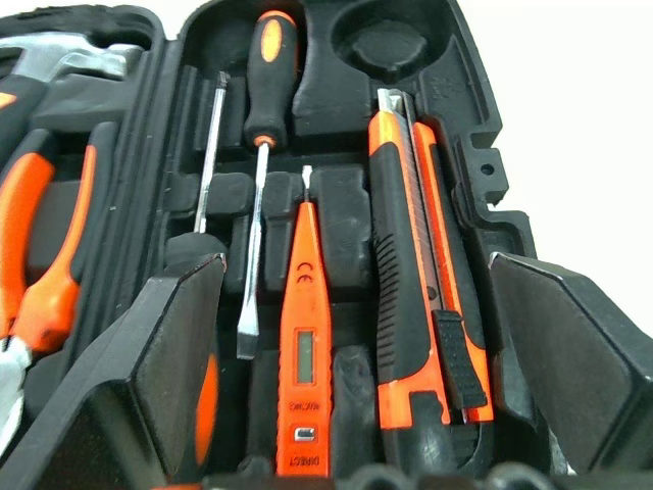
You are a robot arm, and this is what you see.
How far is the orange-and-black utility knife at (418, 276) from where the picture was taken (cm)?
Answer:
12.9
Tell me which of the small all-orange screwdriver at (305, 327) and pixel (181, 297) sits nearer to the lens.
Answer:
pixel (181, 297)
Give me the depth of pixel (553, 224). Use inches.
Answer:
6.5
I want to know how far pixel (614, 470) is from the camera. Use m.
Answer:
0.062
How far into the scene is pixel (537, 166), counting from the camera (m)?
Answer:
0.176
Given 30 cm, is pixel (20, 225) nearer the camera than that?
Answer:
yes
